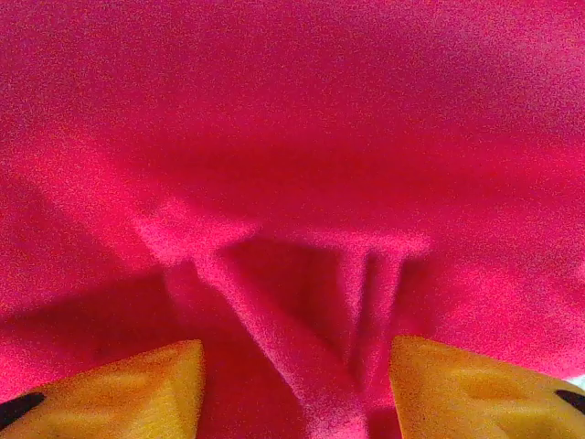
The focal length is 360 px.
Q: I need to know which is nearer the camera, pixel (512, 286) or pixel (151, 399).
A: Pixel (151, 399).
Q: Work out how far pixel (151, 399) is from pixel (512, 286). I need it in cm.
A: 9.7 centimeters.
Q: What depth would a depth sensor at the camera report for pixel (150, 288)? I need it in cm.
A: 9.9 centimeters.
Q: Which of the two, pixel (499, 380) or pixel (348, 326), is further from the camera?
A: Pixel (348, 326).
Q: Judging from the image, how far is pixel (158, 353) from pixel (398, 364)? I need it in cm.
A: 5.8 centimeters.
